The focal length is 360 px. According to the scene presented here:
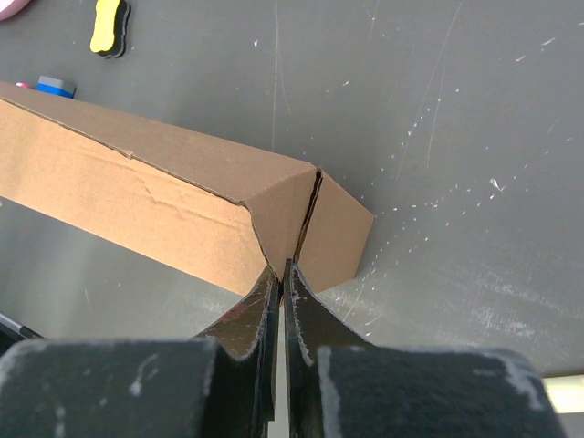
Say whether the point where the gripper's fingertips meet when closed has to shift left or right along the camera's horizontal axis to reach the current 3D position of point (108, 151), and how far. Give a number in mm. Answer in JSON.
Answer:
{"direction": "left", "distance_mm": 92}

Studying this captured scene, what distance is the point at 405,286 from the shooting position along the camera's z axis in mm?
305

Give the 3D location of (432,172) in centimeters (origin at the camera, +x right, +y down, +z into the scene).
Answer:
(12.0, -4.3, 30.6)

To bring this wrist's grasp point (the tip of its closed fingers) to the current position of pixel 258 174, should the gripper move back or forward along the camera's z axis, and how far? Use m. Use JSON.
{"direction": "forward", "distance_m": 0.019}

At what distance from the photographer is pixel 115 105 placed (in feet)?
1.43

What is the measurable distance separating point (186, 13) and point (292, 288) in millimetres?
417

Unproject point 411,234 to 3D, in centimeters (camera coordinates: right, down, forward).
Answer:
(10.3, 1.1, 30.7)

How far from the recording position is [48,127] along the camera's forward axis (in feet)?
0.67

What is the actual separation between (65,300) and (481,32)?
0.53m

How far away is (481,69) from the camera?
30.1 centimetres

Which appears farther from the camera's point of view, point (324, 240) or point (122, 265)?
point (122, 265)

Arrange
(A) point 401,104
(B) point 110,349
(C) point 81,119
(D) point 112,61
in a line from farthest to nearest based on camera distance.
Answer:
(D) point 112,61 → (A) point 401,104 → (C) point 81,119 → (B) point 110,349

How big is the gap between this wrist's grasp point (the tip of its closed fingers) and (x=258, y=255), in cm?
1.5

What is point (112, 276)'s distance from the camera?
413 millimetres

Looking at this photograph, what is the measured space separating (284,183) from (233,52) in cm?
28.6

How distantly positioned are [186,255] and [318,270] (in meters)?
0.08

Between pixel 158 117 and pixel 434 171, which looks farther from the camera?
pixel 158 117

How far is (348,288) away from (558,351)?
0.539 ft

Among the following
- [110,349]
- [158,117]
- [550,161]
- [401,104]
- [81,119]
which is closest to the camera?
[110,349]

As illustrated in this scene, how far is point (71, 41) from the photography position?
0.47 metres

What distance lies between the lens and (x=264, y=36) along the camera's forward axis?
1.228 feet

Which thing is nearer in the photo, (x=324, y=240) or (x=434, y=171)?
(x=324, y=240)

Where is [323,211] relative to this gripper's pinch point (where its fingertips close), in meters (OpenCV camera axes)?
(0.021, -0.026, 0.049)

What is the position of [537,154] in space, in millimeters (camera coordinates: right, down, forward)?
(195, -54, 281)

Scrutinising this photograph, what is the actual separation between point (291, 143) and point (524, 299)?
0.788ft

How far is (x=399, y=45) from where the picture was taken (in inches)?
12.84

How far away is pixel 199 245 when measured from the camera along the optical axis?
168mm
